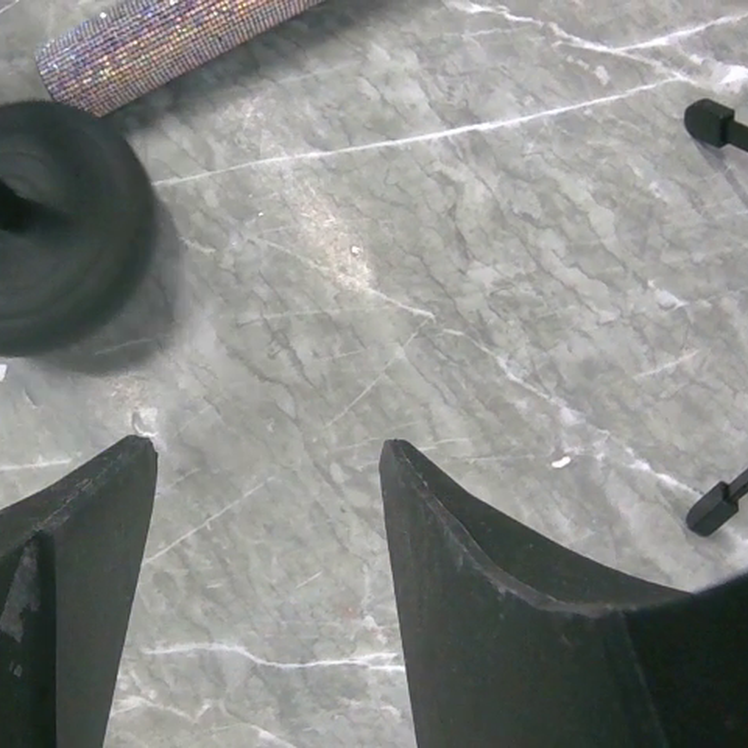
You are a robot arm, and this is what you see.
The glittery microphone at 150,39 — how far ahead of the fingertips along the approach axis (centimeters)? 22.4
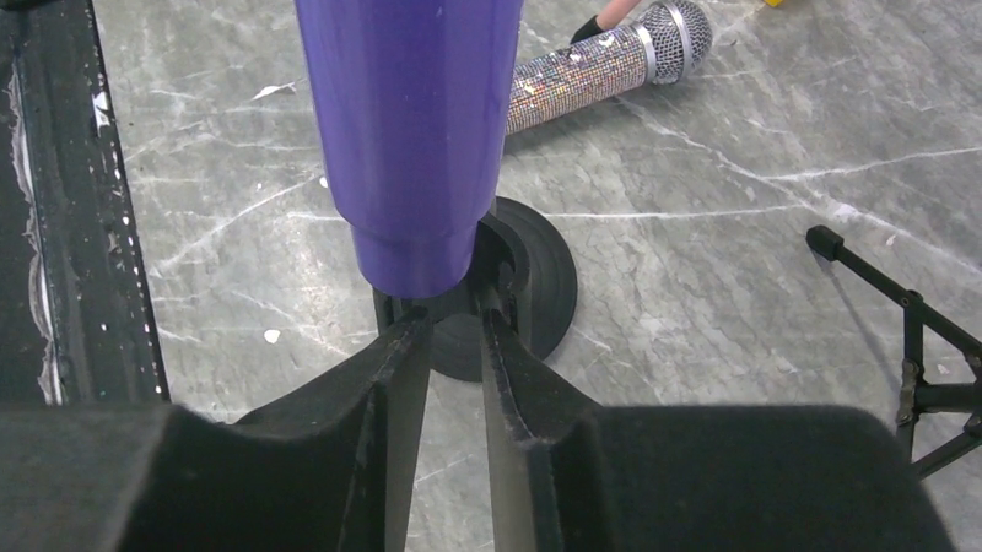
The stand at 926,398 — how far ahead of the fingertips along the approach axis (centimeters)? 3.6
